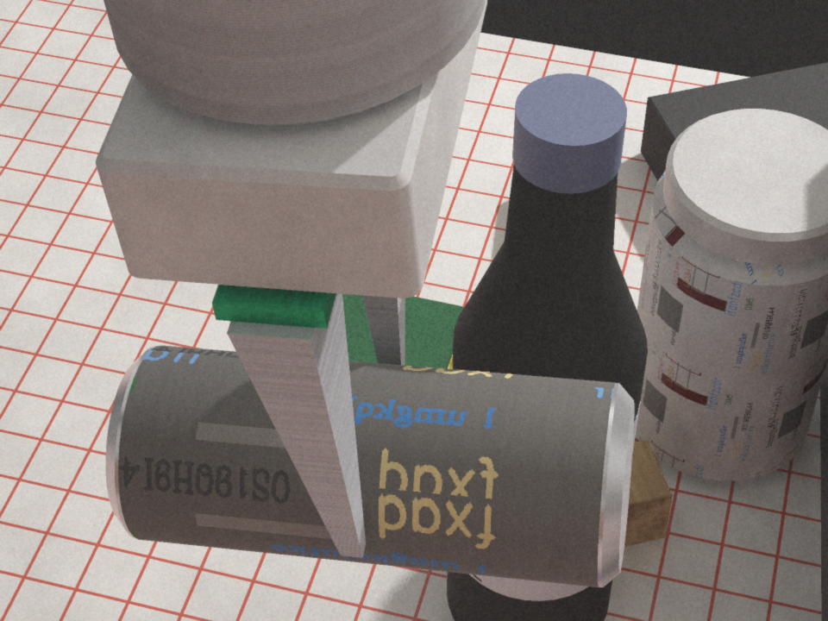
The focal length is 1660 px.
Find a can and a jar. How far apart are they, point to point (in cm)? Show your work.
Can: at (418, 463), depth ≈ 41.5 cm
Jar: at (736, 295), depth ≈ 56.8 cm
Gap across the image ≈ 11.7 cm
Depth gap = 56.8 - 41.5 = 15.3 cm
Straight-line distance = sqrt(gap across the image^2 + depth gap^2) = sqrt(11.7^2 + 15.3^2) = 19.3 cm
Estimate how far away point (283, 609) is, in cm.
60.8
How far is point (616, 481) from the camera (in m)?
0.409
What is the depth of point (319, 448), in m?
0.367
